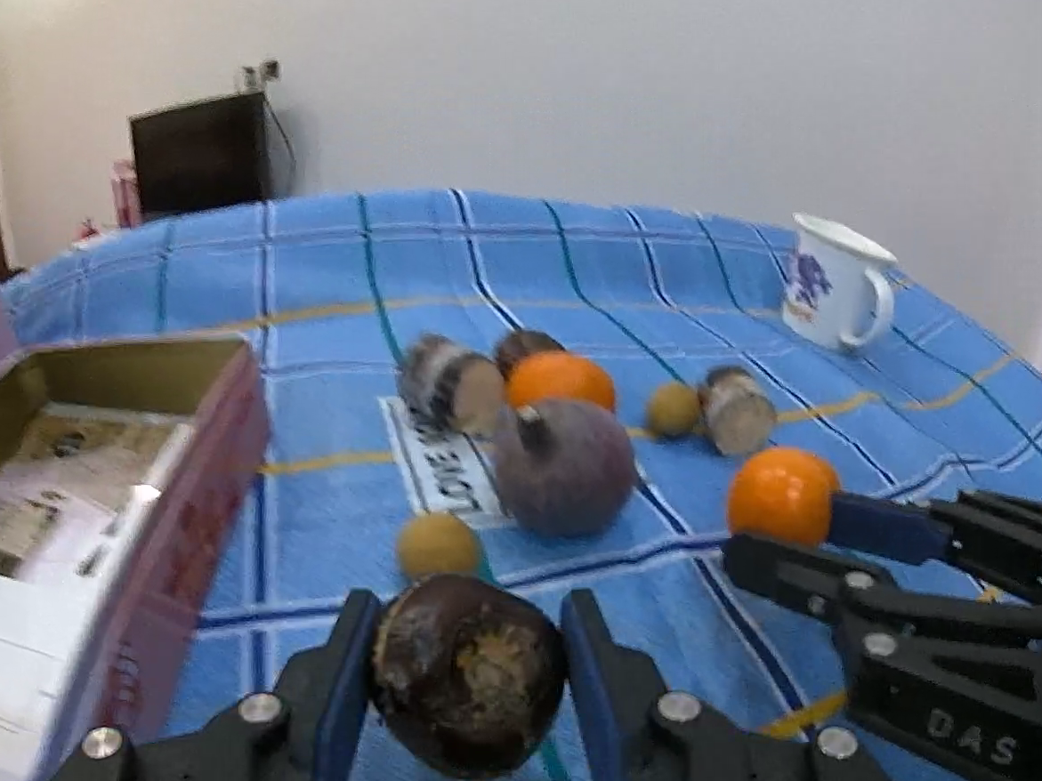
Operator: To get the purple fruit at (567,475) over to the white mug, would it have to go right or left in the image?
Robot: right
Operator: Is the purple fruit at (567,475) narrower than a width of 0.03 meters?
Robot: no
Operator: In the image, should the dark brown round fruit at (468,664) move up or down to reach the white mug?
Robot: up
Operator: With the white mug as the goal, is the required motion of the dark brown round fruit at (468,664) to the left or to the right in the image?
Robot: right
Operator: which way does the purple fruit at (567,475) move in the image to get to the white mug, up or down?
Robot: up
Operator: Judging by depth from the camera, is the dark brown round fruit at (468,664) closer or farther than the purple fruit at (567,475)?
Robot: closer
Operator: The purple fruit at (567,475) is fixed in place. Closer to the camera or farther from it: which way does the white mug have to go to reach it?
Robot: closer
